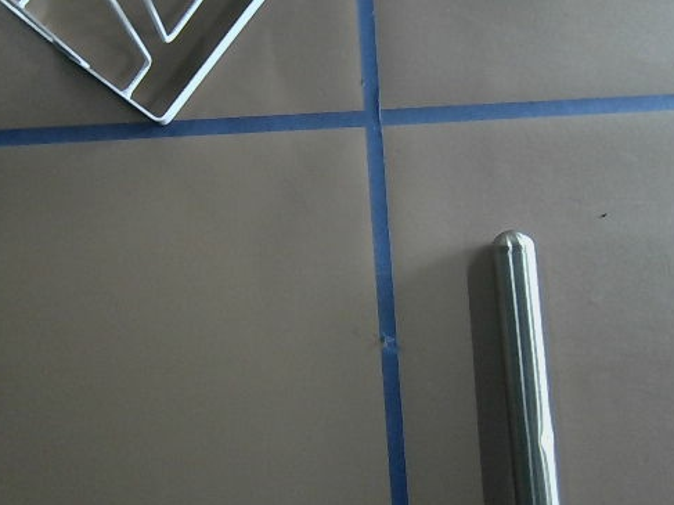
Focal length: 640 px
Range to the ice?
No ice in view, so I can't say.

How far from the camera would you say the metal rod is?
I'd estimate 14.8 inches.

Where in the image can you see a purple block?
No purple block in view, so I can't say.

